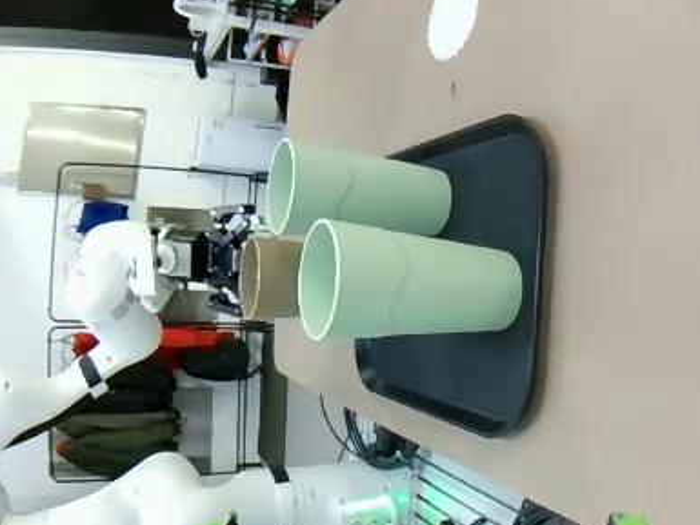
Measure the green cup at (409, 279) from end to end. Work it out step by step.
Actual size ≈ 17.3 cm
Opposite edges: (299, 279), (520, 279)
Size in pixels = 520 − 299 = 221 px
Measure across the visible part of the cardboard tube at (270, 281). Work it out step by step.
Actual size ≈ 8.0 cm
Opposite edges: (270, 238), (270, 318)
Size in pixels = 318 − 238 = 80 px
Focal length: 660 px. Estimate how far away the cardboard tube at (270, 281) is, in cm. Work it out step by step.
Distance from the camera = focal length × actual size ÷ size in pixels = 660 × 8.0 ÷ 80 = 66.0 cm
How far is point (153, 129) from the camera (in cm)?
393.3
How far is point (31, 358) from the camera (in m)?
3.772
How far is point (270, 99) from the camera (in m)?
4.217
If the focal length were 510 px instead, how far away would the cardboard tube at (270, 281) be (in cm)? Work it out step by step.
Distance from the camera = focal length × actual size ÷ size in pixels = 510 × 8.0 ÷ 80 = 51.0 cm
